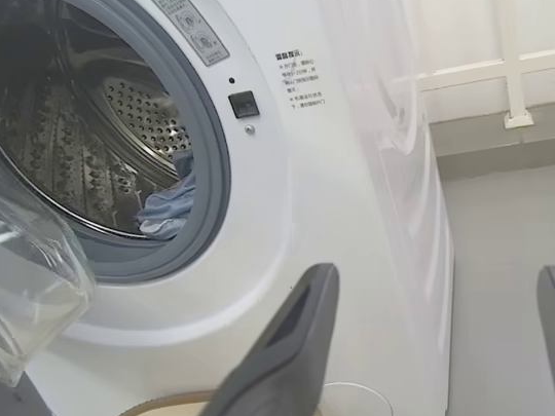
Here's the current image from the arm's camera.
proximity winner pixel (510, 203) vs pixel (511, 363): pixel (511, 363)
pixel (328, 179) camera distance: 44.1 cm
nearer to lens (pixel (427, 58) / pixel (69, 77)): pixel (69, 77)
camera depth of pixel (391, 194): 48.7 cm
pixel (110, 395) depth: 69.2 cm
